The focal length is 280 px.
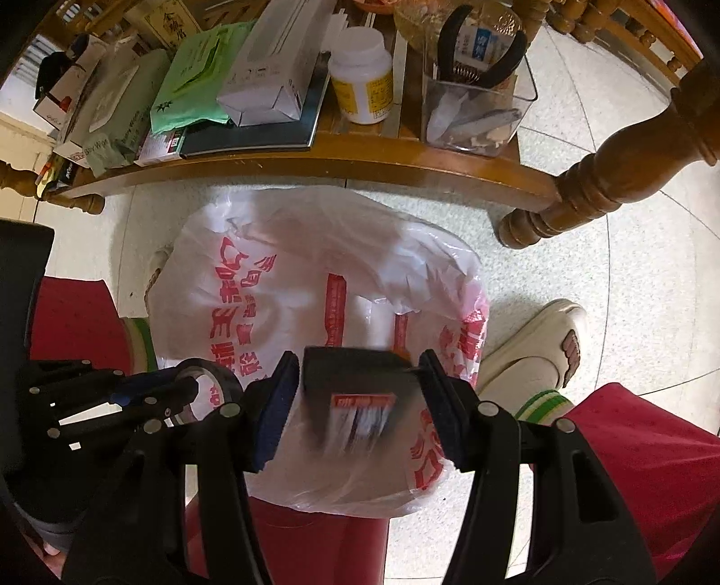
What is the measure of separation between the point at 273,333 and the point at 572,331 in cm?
39.1

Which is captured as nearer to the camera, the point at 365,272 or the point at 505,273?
the point at 365,272

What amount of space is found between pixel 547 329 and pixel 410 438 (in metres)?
0.25

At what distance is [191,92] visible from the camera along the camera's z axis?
0.583ft

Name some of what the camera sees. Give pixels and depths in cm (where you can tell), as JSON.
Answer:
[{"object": "low wooden shelf", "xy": [360, 157], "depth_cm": 22.0}, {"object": "white bottle", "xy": [362, 76], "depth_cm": 15.7}, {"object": "red warning label", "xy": [363, 401]}, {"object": "turned table leg", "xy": [598, 179]}]

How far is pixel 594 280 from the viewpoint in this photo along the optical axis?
1.180 feet

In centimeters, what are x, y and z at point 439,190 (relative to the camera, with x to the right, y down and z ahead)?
(7.8, -9.7, 25.2)

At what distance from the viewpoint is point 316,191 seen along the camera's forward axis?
165mm

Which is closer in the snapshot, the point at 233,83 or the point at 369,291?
the point at 233,83

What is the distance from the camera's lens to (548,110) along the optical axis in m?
0.38

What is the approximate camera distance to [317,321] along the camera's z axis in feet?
1.20

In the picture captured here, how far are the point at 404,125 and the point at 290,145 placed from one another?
4.09 inches

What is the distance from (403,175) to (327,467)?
0.27 m

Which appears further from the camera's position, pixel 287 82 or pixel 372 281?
pixel 372 281

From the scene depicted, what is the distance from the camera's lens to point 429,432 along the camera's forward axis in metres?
0.19

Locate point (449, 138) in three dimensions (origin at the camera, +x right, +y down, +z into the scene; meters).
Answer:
(0.075, -0.126, 0.200)

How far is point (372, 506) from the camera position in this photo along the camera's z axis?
0.17m

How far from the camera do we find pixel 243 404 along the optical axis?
0.262 feet
